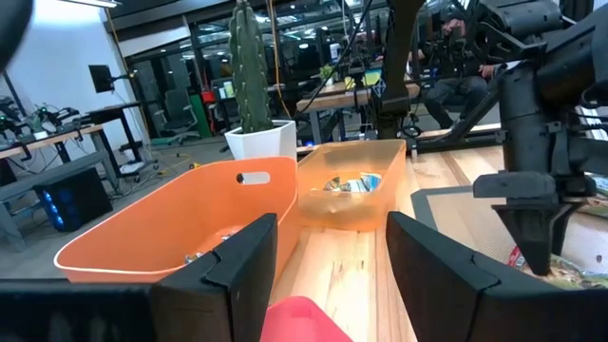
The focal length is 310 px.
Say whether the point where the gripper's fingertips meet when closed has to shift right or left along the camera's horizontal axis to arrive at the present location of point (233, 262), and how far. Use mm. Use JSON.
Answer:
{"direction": "left", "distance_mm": 26}

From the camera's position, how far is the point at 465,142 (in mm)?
682

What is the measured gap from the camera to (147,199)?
41.1cm

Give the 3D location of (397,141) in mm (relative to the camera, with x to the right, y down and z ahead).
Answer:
(185, -67, 625)

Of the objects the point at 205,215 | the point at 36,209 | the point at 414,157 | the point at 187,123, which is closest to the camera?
the point at 205,215

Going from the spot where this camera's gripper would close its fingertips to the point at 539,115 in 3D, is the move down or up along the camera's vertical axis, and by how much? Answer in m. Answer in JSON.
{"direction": "up", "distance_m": 0.073}

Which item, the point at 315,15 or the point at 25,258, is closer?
the point at 25,258

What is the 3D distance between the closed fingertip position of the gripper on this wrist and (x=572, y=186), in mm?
268

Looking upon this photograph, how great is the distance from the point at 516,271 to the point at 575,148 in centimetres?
27.5

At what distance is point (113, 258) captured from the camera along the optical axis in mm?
350

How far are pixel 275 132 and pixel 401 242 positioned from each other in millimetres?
508

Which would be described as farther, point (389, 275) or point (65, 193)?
point (65, 193)

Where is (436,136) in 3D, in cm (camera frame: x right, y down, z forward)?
(31.2, -9.1, 73.7)

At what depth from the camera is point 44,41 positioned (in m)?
3.700

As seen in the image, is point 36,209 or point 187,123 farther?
point 187,123

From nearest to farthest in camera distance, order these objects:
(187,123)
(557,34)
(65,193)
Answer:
(557,34), (65,193), (187,123)

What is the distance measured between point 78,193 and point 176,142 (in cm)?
209.3

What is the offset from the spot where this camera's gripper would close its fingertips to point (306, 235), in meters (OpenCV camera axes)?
(-0.010, 0.073, 0.353)

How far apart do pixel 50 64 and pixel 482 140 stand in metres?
4.853

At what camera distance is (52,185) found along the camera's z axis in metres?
2.659

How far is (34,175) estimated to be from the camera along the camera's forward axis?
9.643 feet

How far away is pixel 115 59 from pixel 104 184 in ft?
7.003

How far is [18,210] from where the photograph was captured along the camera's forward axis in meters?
3.014

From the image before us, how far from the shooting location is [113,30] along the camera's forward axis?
4.459m

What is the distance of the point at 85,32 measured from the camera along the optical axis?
13.586 ft

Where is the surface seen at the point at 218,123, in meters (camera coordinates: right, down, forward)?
(-1.357, -0.792, 4.767)

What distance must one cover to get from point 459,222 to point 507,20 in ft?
0.820
